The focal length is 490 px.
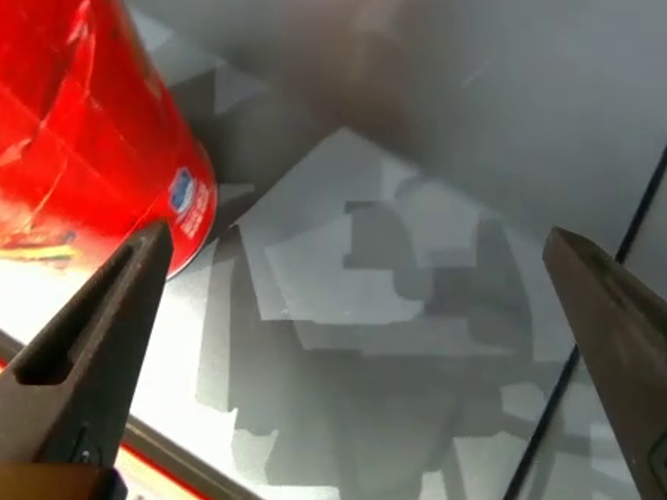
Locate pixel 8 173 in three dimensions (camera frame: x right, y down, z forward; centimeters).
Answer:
(-5.6, -1.3, 8.4)

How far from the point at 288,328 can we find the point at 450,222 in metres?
0.072

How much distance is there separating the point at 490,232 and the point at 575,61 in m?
0.089

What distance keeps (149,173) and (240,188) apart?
0.212 feet

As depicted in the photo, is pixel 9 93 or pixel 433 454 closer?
pixel 9 93

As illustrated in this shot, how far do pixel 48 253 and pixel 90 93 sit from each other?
0.158 feet

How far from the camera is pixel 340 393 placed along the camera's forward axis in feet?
0.547

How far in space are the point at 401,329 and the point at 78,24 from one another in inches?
5.21

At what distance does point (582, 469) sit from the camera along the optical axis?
0.544 feet

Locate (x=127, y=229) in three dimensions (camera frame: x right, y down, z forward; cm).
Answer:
(-5.3, -0.5, 12.7)

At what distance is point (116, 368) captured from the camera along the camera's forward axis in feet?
0.301

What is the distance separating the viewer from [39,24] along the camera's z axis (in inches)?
2.86

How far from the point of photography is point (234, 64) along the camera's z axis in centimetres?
19.7

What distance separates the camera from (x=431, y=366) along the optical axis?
17.1 cm

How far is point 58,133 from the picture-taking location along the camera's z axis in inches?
3.39

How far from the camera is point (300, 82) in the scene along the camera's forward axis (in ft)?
0.645

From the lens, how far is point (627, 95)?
0.206 meters

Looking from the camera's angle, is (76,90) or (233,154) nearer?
(76,90)

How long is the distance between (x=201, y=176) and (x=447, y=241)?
9.1 cm

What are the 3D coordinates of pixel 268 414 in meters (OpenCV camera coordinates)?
(-0.022, 0.055, 0.164)
